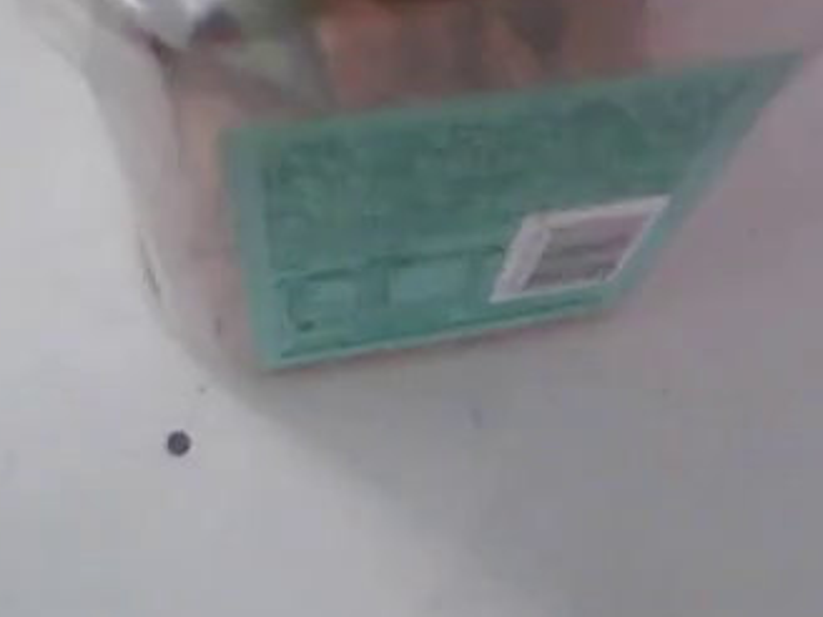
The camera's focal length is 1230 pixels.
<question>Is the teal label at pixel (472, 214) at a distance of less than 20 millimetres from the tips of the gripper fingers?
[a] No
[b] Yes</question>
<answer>[a] No</answer>
